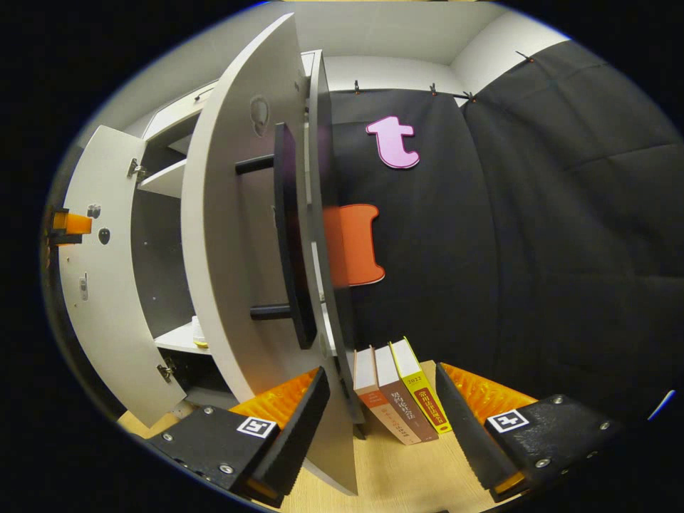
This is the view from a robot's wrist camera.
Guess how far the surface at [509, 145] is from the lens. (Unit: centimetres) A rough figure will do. 67 cm.
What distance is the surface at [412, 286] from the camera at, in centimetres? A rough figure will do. 80 cm.
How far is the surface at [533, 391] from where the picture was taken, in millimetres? 524 mm.
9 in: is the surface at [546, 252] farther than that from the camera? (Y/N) Y.
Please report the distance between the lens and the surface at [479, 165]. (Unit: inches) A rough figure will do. 31 in.
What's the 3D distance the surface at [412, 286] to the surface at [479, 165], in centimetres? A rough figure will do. 67 cm.
